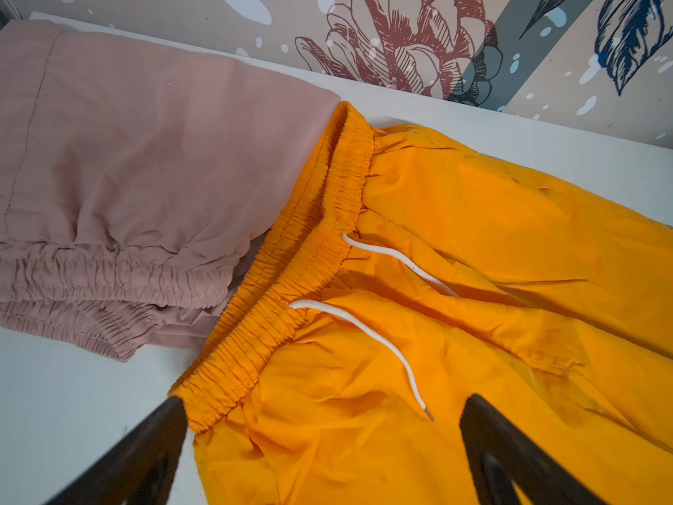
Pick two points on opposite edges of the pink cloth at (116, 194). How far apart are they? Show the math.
True size ≈ 26.2 cm
Edge pixels: (76, 343), (157, 44)
Apparent size = √((157 - 76)² + (343 - 44)²) = 310 px
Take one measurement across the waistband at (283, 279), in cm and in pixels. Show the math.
True size ≈ 29.5 cm
Edge pixels: (194, 431), (372, 129)
Apparent size = √((372 - 194)² + (431 - 129)²) = 351 px
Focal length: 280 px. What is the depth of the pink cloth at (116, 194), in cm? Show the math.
Depth = focal length · true size / apparent size = 280 · 26.2 / 310 = 23.7 cm
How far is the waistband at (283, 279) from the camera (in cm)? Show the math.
Depth = focal length · true size / apparent size = 280 · 29.5 / 351 = 23.5 cm
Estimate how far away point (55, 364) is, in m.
0.220
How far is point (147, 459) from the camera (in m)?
0.075
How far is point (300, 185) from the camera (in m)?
0.277
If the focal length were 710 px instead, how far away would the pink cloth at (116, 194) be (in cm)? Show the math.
Depth = focal length · true size / apparent size = 710 · 26.2 / 310 = 60.0 cm
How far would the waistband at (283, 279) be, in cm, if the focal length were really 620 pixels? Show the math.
Depth = focal length · true size / apparent size = 620 · 29.5 / 351 = 52.1 cm
